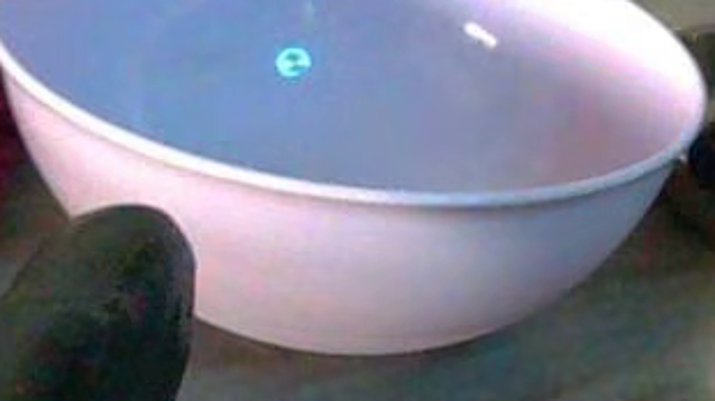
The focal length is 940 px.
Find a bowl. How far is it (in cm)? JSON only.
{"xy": [342, 125], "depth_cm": 23.8}
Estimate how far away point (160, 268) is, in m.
0.089
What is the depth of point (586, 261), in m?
0.166
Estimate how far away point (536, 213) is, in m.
0.140
